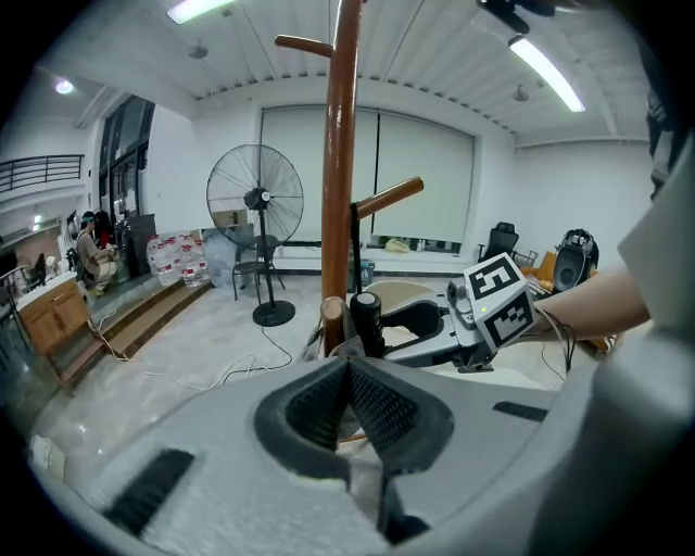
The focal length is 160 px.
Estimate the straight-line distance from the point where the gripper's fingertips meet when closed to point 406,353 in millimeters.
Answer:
97

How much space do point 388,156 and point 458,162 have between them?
127.3 centimetres

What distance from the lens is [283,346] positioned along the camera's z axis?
112.7cm

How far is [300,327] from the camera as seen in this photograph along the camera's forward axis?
4.435 feet

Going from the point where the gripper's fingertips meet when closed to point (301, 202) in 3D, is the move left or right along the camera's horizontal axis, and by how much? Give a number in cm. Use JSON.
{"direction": "left", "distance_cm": 37.4}

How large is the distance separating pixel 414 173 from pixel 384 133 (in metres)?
0.76

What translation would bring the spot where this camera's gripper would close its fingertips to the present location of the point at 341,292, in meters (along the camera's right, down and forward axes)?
(-0.015, -0.033, 0.085)

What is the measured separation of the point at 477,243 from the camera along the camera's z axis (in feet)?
8.08

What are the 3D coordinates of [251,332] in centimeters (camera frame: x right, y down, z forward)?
(-80.4, 47.8, 121.9)

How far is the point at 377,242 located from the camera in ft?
8.65

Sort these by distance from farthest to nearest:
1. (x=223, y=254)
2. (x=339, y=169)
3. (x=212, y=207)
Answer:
(x=223, y=254) → (x=212, y=207) → (x=339, y=169)

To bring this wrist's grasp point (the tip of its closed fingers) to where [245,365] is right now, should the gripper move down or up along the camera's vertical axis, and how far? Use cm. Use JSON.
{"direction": "down", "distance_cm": 54.9}

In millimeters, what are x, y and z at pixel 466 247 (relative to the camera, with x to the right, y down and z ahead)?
(2185, -533, 2595)

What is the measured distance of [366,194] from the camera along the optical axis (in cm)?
229.9

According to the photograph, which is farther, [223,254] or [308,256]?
[308,256]

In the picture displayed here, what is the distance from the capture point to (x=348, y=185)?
154mm

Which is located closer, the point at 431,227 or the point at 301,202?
the point at 301,202

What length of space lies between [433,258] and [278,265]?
2.48m

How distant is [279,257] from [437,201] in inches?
104.54

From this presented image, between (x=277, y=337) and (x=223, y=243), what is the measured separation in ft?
4.42

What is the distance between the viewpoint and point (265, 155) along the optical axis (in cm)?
95.6

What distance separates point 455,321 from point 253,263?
1978 millimetres

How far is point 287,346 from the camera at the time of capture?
1134 mm

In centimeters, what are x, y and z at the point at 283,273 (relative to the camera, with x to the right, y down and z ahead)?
(-96.6, -4.4, 240.3)

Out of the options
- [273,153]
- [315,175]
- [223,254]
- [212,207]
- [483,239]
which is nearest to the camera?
[212,207]

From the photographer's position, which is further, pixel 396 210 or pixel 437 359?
pixel 396 210

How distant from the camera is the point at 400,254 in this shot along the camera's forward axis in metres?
2.49
